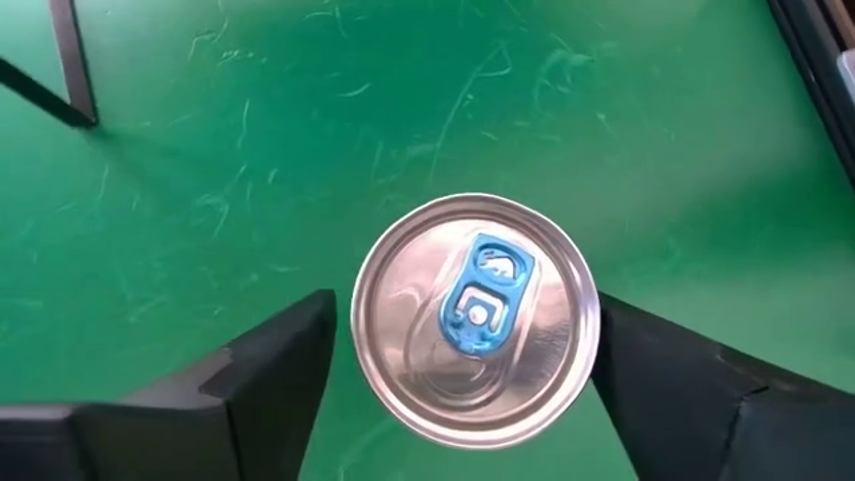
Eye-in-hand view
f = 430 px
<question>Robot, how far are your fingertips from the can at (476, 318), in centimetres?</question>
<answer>1.7 cm</answer>
